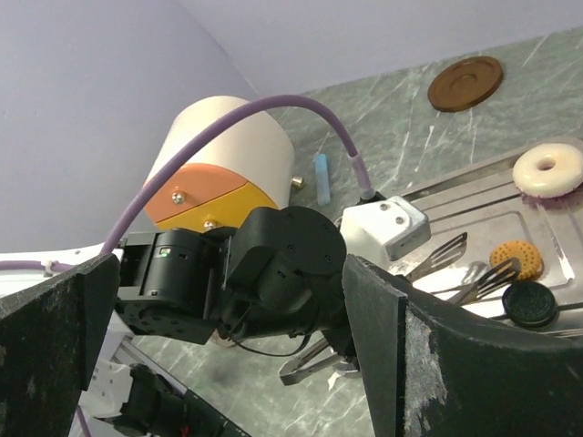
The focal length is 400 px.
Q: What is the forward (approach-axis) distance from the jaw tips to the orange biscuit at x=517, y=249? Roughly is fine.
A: 17cm along the approach axis.
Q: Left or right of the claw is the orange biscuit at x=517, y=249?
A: Right!
